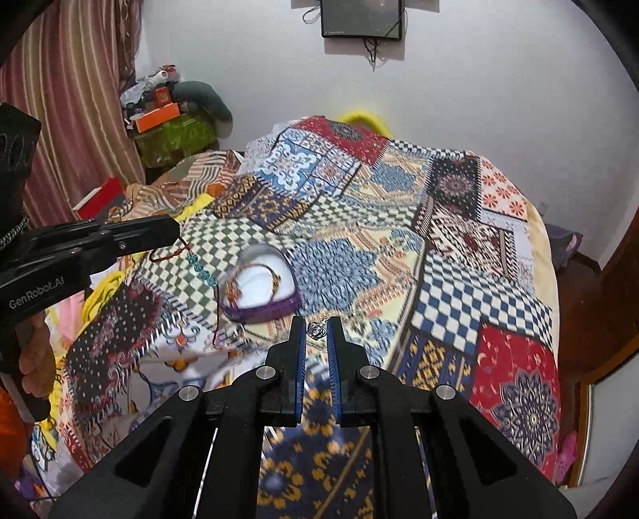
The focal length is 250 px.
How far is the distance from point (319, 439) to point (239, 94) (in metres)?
1.726

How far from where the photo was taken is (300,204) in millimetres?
488

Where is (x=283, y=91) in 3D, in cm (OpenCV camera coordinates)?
(-16.5, -101.8, 118.9)

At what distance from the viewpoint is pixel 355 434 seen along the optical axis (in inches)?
6.11

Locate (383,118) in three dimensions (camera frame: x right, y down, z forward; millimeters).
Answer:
(391, -787, 1125)

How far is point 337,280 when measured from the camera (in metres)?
0.298

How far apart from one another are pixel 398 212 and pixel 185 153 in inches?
46.30

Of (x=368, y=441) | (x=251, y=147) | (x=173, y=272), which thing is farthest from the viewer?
(x=251, y=147)

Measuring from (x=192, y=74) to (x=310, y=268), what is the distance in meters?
1.826

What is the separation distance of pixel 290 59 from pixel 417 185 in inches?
44.35

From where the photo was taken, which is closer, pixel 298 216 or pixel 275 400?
pixel 275 400

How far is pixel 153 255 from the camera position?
0.366 meters

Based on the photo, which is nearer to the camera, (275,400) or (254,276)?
(275,400)

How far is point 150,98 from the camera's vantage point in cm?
100.4

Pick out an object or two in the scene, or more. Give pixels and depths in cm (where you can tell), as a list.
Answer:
- heart-shaped jewelry box (262, 286): 28.8 cm
- small silver pendant (315, 329): 24.1 cm
- wall screen (361, 17)
- striped curtain (80, 100)
- patchwork bedspread (399, 239): 32.7 cm

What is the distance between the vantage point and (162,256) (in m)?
0.356

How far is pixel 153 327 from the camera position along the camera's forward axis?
26.2cm

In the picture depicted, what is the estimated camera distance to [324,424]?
0.539 ft
